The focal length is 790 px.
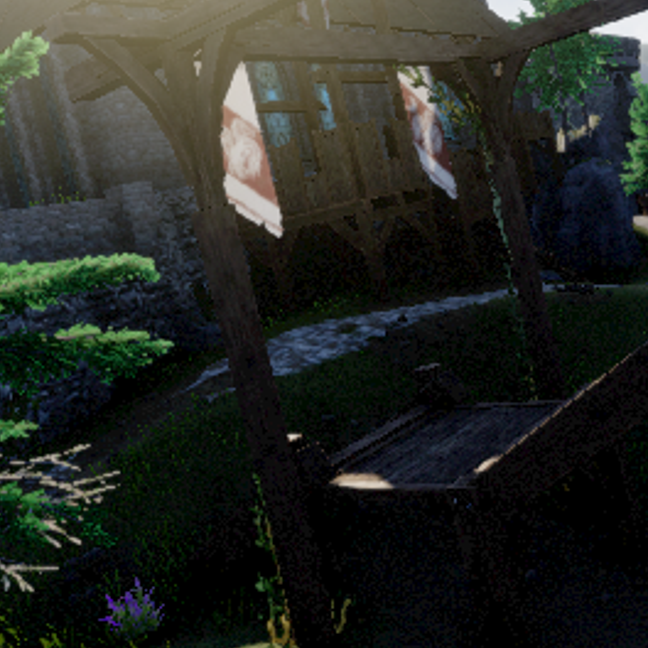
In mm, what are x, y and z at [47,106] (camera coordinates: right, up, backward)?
(-9054, 7517, -27977)

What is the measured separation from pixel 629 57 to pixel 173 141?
74.1 metres

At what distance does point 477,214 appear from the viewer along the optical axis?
25867 millimetres

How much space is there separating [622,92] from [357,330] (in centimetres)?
6250

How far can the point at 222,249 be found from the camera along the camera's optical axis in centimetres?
798

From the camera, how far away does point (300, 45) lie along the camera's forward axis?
29.4ft

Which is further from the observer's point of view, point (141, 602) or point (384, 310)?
point (384, 310)

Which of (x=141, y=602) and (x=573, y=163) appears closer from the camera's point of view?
(x=141, y=602)

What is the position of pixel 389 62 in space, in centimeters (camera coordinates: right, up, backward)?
(90, 355, -1027)

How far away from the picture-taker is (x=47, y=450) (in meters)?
19.6

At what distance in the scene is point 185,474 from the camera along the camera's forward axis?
14402 millimetres

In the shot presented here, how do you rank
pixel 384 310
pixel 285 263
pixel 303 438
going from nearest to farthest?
pixel 303 438 < pixel 384 310 < pixel 285 263

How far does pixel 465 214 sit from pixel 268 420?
60.6 feet

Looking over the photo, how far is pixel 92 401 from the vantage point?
21142mm

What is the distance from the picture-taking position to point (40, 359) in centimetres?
711

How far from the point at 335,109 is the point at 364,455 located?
1364cm

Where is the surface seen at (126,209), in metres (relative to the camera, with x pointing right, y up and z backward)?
(-5.53, 3.48, -24.01)

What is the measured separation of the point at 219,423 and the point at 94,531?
884cm

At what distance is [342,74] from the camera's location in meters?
22.4

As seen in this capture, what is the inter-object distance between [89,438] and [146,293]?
5.70 metres

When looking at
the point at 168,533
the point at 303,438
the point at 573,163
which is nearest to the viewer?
the point at 303,438

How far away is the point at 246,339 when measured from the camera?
8.08 m

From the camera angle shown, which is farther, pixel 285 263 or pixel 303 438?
pixel 285 263
